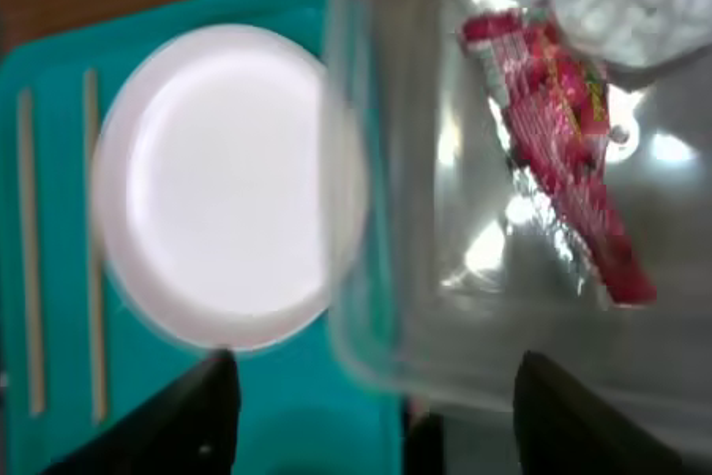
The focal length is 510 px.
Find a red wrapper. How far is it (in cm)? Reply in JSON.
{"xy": [548, 87], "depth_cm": 21.6}
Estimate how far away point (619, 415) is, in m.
0.07
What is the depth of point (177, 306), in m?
0.31
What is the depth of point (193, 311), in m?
0.31
